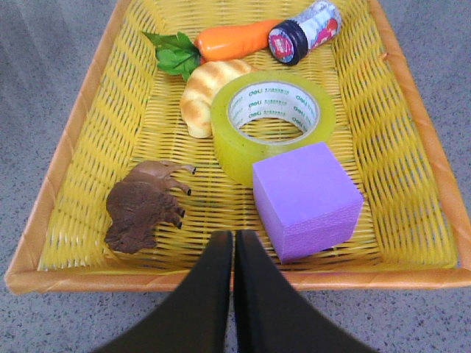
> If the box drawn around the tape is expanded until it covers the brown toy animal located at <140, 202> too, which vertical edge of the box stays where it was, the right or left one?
right
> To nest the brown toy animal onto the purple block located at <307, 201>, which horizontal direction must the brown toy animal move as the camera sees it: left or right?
right
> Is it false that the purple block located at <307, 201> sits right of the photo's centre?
no
